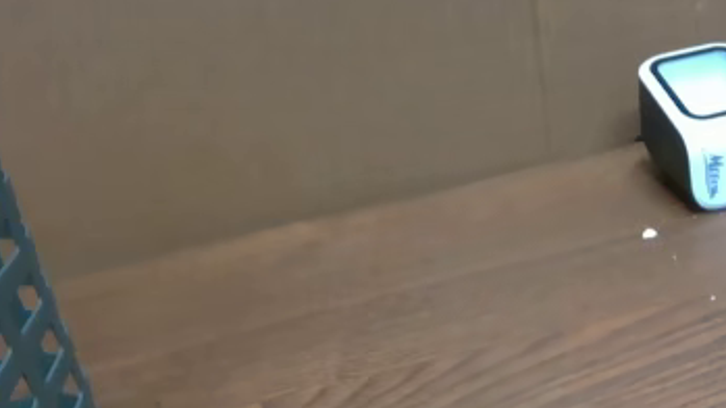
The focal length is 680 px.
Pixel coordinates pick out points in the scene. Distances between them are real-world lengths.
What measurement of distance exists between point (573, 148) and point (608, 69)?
78mm

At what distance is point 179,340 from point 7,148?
0.879 feet

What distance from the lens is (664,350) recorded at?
0.36 meters

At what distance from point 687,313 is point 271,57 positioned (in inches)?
15.63

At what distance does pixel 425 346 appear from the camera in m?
0.42

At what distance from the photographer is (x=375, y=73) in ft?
1.99

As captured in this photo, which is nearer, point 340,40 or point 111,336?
point 111,336

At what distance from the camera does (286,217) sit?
65.8 cm

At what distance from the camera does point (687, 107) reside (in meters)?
0.48

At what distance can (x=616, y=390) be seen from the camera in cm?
33.7

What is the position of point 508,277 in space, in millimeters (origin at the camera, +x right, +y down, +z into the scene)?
(103, 52, 465)

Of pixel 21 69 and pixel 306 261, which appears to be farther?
pixel 21 69

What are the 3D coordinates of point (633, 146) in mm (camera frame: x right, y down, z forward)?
(253, -54, 613)

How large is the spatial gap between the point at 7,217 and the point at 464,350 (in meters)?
0.25

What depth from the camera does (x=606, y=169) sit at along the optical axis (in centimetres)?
58.6

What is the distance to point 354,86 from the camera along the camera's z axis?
0.61 meters

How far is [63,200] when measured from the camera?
2.142 ft

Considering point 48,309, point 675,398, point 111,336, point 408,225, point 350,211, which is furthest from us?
point 350,211

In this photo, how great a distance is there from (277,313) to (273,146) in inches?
7.39

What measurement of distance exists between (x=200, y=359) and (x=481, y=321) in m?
0.19

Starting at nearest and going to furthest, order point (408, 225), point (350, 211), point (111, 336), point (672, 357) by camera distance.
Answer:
point (672, 357), point (111, 336), point (408, 225), point (350, 211)

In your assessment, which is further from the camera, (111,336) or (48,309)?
(111,336)

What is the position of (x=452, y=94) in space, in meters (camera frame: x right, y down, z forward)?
(0.082, -0.098, 0.614)
